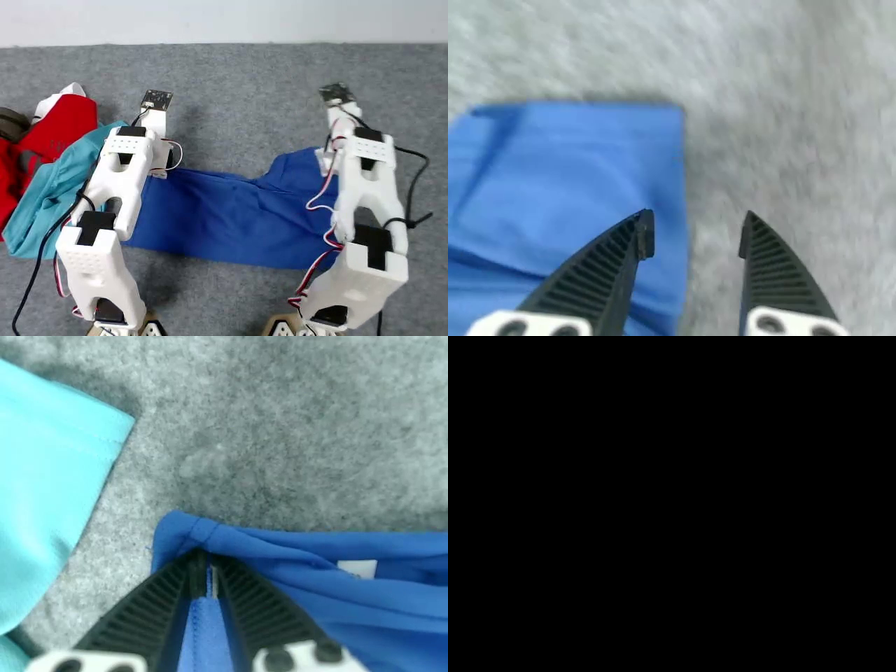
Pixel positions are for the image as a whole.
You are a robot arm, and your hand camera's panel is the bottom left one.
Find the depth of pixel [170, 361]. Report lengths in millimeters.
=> 111mm
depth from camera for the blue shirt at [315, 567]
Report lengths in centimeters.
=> 11.7cm
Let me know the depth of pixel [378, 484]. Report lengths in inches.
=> 4.7in
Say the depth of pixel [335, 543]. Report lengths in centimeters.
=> 11.6cm
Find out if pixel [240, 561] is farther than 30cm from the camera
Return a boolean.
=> false
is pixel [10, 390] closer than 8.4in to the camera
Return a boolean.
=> true
